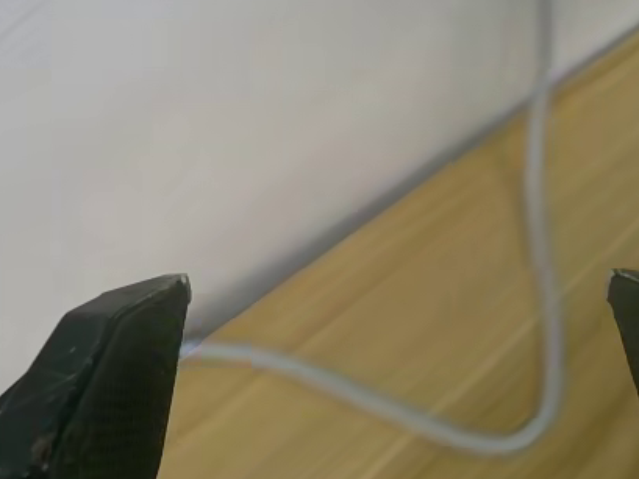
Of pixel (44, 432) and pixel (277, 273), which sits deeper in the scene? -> Pixel (277, 273) is more distant.
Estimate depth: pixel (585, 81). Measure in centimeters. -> The camera is 43.1 cm from pixel (585, 81).
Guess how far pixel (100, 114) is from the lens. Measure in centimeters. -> It's roughly 20.0 cm from the lens.
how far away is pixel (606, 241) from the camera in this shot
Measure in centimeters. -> Looks like 35.1 cm.
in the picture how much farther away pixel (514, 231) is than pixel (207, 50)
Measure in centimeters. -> 14.6 cm.
